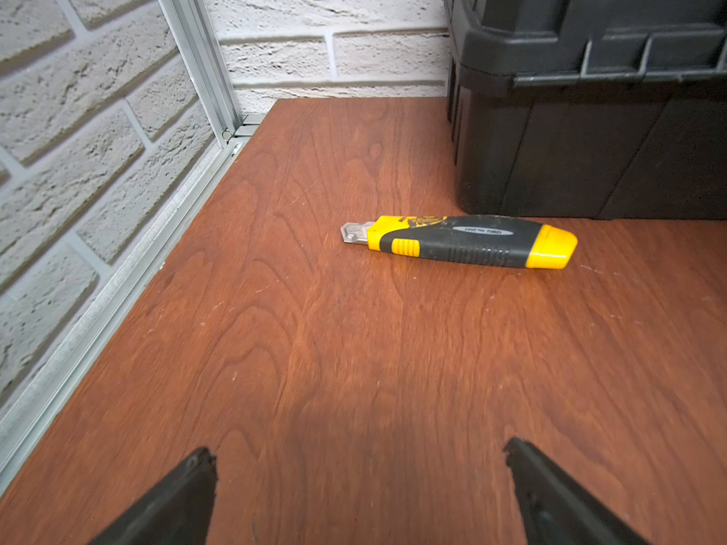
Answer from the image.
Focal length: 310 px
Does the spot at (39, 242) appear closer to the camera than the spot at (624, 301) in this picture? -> Nope.
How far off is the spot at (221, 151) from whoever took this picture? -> 0.408 metres.
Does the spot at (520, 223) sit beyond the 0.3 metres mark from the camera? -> Nope.
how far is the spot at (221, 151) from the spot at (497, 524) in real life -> 0.448 metres.
